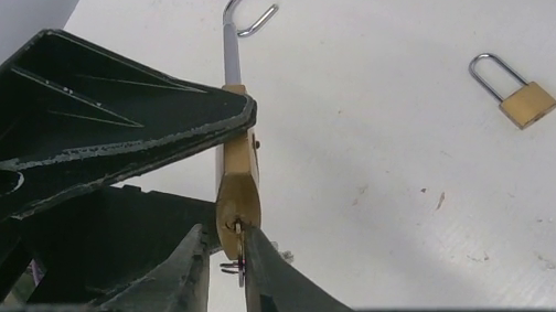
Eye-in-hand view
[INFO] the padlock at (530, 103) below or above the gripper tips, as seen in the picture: above
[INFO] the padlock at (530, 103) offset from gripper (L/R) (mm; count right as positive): 237
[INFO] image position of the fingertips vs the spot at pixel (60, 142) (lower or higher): lower
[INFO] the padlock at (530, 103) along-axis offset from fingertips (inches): 7.1
